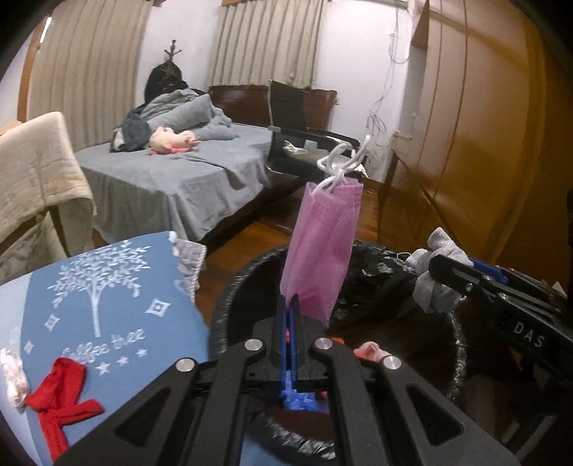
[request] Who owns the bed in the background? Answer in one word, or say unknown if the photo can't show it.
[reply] Unknown
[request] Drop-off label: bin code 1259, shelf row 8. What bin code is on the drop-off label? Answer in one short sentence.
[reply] The bin code is 1259.
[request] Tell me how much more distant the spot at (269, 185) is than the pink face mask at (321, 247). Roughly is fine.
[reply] roughly 1.25 meters
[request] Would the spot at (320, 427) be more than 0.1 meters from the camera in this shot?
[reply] yes
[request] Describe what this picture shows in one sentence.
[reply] A black gripper reaches over a black-lined bin beside a table with a blue patterned cloth, with a gray-covered bed in the background.
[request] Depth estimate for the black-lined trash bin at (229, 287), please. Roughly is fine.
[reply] roughly 0.27 meters
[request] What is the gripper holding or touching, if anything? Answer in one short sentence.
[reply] The gripper appears to be holding a folded pink item with white loops.
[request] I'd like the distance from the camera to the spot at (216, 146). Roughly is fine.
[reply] roughly 1.19 meters
